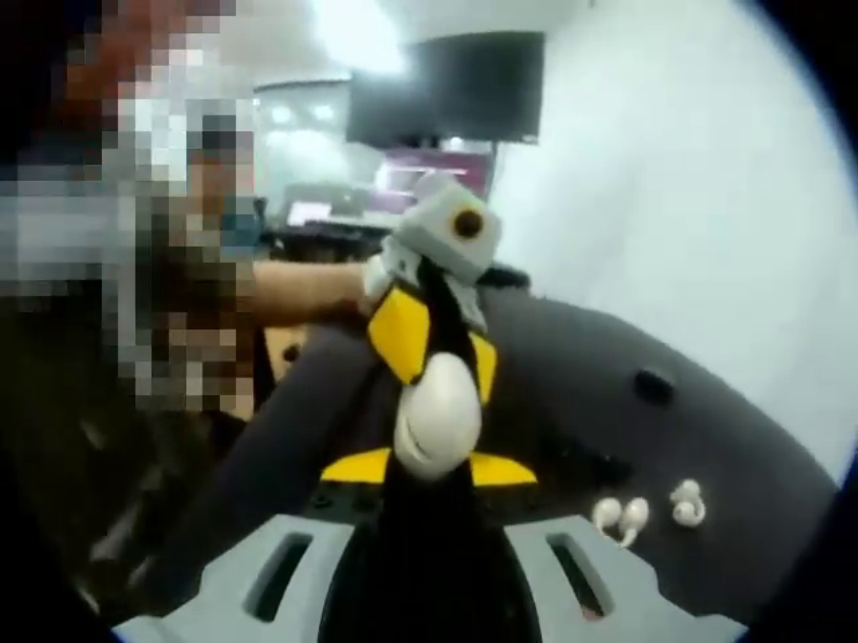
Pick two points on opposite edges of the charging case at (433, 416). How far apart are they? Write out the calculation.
True size ~ 3.5 cm
Opposite edges: (397, 410), (482, 424)
Apparent size = sqrt((482 - 397)**2 + (424 - 410)**2) = 86 px
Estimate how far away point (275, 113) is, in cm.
194.3
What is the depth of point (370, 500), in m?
0.07
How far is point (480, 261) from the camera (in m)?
0.22
